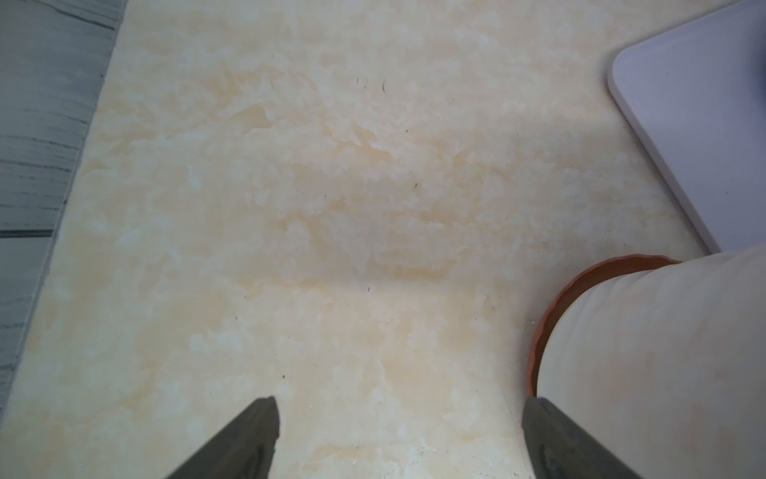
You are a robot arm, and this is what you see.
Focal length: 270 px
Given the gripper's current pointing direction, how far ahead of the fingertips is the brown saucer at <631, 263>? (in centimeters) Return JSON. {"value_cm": 13.4}
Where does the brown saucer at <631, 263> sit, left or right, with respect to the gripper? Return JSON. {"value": "right"}
